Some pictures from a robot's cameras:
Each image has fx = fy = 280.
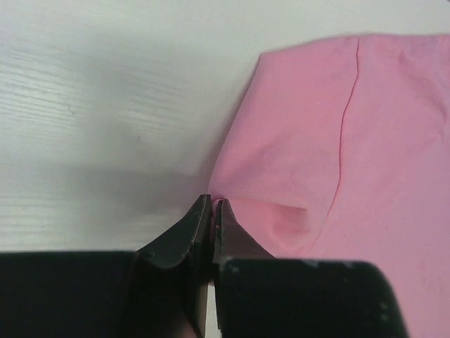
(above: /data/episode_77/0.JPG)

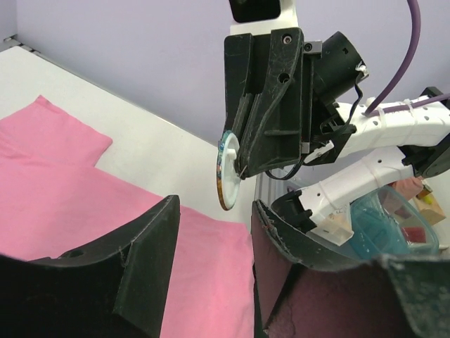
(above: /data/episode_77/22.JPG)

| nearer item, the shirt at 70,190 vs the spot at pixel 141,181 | the shirt at 70,190 |
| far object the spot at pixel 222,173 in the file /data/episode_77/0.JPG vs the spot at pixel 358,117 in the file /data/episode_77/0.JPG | the spot at pixel 358,117 in the file /data/episode_77/0.JPG |
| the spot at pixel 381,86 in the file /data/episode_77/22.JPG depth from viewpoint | 65 cm |
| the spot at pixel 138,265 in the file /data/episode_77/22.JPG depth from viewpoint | 8 cm |
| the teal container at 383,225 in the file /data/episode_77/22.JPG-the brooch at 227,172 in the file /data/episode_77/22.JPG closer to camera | the brooch |
